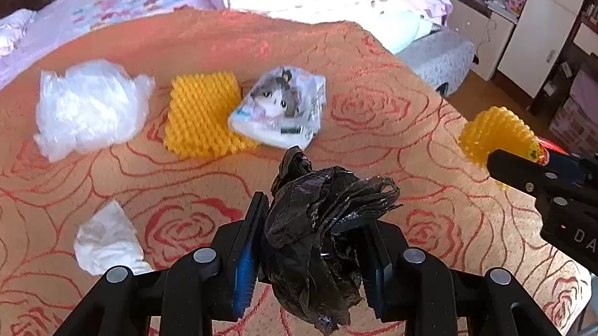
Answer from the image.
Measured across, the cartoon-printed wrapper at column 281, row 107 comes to 5.8 centimetres.
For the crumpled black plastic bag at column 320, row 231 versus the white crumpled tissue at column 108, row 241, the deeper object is the white crumpled tissue.
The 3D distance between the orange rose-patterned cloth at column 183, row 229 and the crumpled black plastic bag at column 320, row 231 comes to 12.0 centimetres.
